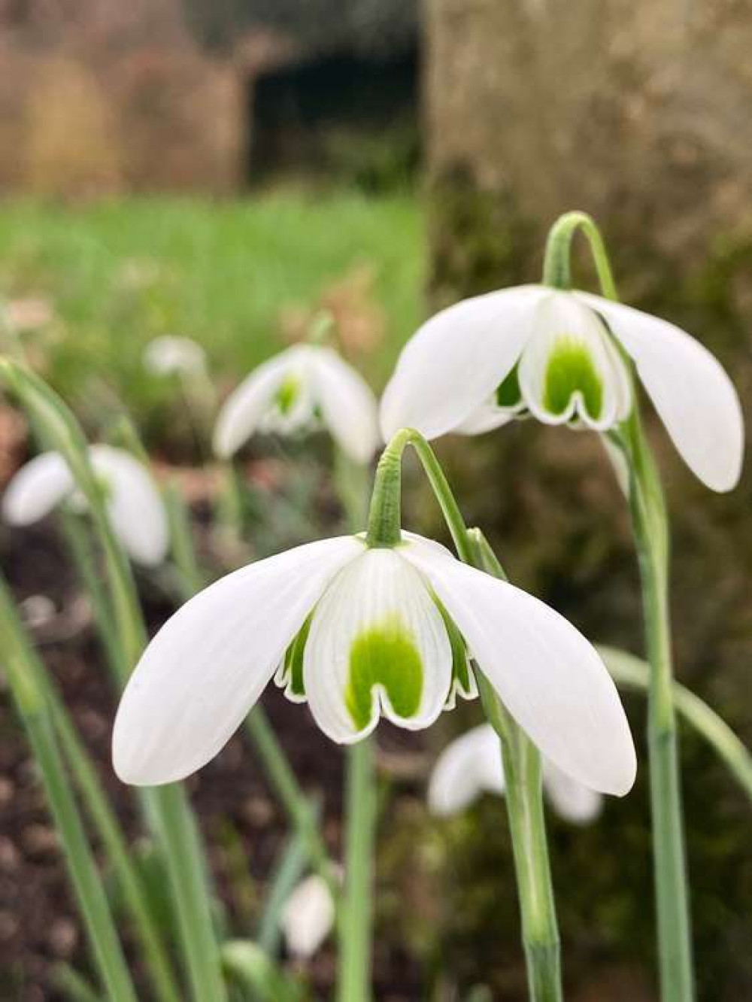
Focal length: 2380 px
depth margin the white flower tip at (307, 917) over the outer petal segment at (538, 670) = 0.254 m
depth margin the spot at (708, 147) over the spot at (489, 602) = 0.176 m
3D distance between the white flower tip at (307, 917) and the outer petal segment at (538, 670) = 0.263 m
